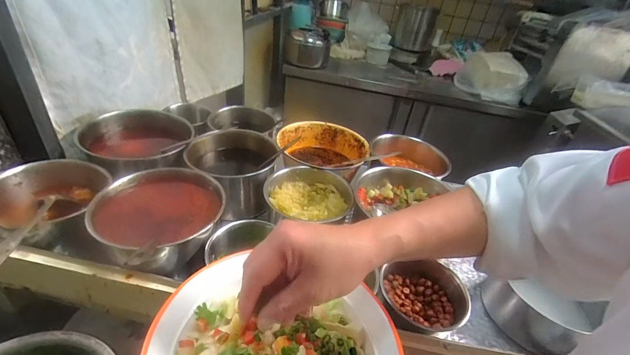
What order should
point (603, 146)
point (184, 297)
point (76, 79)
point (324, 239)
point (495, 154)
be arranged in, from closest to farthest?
point (324, 239)
point (184, 297)
point (76, 79)
point (603, 146)
point (495, 154)

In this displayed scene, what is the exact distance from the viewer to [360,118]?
175.5 cm

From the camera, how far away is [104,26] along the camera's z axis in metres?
0.574

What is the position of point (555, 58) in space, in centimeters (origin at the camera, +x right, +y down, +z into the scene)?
(105.7, -52.1, 134.2)

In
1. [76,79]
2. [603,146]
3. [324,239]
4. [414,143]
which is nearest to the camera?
[324,239]

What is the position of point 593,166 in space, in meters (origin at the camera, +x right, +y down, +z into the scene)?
(0.239, -0.010, 0.263)

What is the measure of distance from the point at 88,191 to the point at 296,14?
5.285ft

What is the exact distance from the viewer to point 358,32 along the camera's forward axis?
189.3 cm

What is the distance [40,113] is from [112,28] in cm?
22.5

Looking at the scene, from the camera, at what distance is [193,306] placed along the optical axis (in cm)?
30.6

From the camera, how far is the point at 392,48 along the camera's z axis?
1781 mm

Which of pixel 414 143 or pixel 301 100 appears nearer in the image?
pixel 414 143

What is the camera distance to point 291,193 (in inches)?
22.74

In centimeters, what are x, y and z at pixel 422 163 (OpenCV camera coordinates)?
(25.5, -3.3, 72.2)

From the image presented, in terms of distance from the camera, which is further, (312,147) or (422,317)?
(312,147)

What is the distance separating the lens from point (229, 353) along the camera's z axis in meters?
0.258

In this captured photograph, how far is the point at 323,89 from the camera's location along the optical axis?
5.296 ft

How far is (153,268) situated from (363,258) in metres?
0.306

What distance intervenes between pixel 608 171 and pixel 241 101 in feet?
4.078

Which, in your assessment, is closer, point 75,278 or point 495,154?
point 75,278

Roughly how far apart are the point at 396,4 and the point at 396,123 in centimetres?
68.5

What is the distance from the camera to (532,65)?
55.50 inches

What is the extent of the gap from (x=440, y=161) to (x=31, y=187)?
0.768 m
